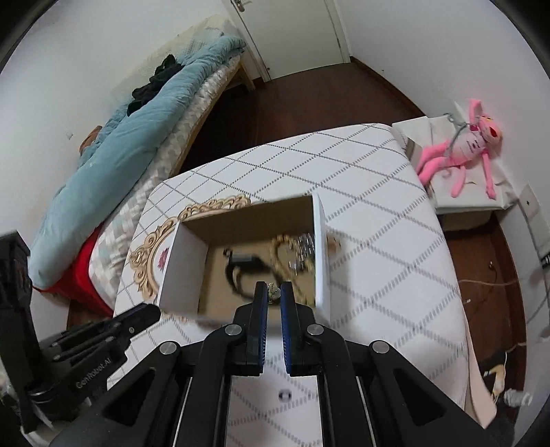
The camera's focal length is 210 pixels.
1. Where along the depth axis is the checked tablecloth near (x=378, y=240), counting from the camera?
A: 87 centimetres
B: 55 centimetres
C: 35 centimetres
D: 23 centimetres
D: 23 centimetres
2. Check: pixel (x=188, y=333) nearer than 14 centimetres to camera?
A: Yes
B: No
B: No
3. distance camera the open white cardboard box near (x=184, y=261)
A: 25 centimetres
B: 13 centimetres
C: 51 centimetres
A: 25 centimetres
